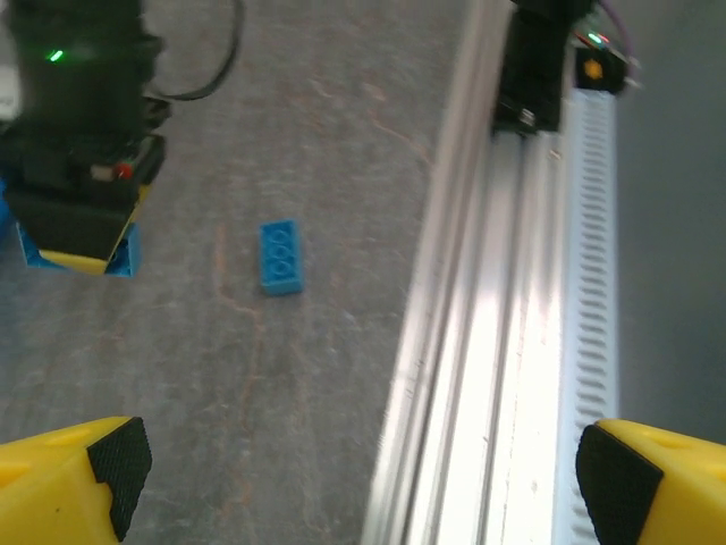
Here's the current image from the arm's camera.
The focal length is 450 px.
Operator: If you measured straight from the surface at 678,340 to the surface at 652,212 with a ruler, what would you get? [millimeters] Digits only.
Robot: 121
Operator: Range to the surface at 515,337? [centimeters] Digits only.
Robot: 35.0
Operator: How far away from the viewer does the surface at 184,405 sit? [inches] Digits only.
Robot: 13.6
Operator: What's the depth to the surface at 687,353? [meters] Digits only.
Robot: 0.332
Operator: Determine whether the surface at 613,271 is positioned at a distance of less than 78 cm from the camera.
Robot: Yes
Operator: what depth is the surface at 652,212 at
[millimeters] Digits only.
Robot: 394
